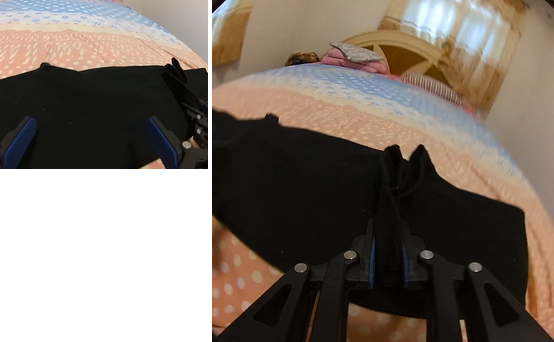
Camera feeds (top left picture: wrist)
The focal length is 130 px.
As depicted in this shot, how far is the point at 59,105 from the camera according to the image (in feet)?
0.492

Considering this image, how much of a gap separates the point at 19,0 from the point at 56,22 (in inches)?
20.62

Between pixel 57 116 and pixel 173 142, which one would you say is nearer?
pixel 173 142

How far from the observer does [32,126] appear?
0.103 metres

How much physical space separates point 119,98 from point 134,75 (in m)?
0.061

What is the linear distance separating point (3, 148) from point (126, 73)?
19.4cm

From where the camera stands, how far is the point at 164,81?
8.98 inches

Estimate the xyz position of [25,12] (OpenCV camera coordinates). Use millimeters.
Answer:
(-310, -291, 402)

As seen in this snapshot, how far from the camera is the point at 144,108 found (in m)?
0.175

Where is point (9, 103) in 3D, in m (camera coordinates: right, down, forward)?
(-0.115, 0.025, 0.130)

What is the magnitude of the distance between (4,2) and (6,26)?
1.645 ft

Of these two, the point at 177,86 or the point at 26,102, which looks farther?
the point at 177,86

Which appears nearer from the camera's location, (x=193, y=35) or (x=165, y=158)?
(x=165, y=158)

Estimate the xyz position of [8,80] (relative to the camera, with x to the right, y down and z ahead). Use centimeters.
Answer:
(-14.0, -0.5, 15.9)

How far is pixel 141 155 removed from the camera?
0.136 meters

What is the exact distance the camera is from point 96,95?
0.552 ft

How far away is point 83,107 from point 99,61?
0.367ft

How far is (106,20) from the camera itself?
1.670ft

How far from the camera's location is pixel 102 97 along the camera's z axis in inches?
6.67

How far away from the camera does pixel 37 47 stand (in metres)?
0.252

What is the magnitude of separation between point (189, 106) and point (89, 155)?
17.8 centimetres

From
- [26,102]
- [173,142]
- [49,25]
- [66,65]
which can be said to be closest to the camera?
[173,142]

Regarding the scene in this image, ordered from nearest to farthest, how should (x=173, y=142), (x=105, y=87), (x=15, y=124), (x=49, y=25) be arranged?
(x=173, y=142) < (x=15, y=124) < (x=105, y=87) < (x=49, y=25)
